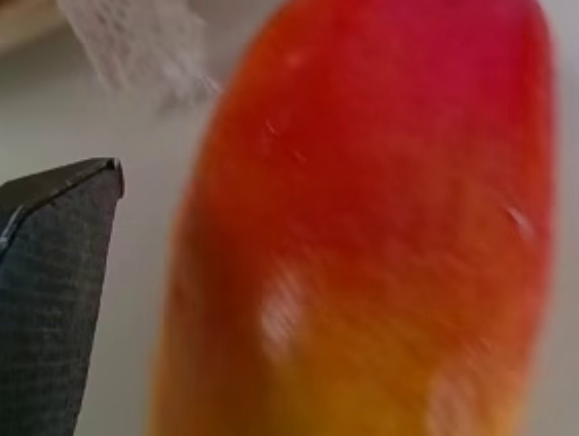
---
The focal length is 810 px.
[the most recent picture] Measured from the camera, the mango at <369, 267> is 10.5 centimeters away.
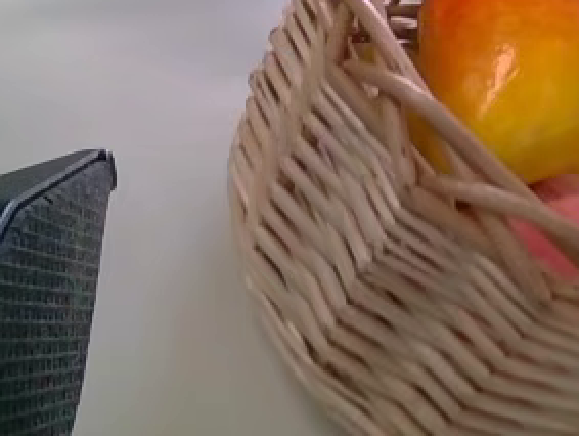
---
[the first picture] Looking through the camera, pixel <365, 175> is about 11.0 centimeters away.
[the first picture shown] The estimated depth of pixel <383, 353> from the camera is 10.2 centimeters.
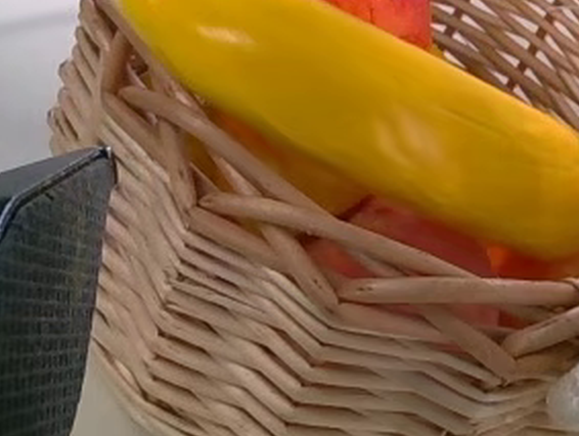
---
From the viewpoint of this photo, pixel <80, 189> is 9.0 centimeters away.
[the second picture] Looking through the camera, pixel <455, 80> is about 19.6 centimeters away.
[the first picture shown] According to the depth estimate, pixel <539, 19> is 13.3 centimeters from the camera.
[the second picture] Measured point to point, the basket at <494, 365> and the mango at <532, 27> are 8.4 centimeters apart.
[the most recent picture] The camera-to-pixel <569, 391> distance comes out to 14.8 centimeters.
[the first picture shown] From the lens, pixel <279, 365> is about 10.1 centimeters away.
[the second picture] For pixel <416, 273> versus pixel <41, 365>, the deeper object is pixel <416, 273>.
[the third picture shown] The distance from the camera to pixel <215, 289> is 17.3 centimeters.
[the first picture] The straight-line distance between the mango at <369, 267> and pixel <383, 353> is 1.1 centimeters.
